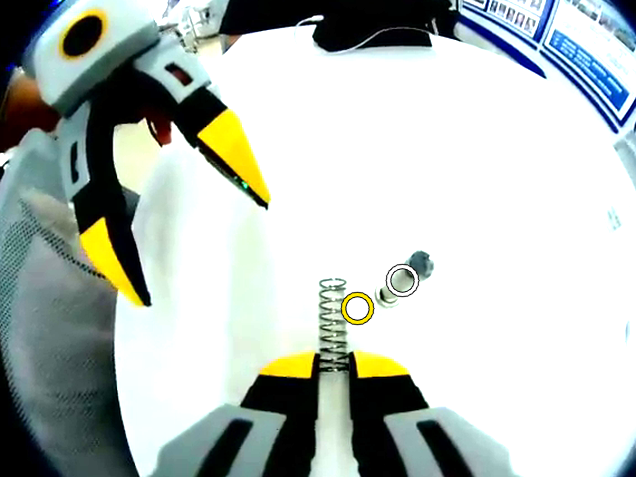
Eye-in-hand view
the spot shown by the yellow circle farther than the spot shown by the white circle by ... 40mm
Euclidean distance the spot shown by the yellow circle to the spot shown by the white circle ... 48mm
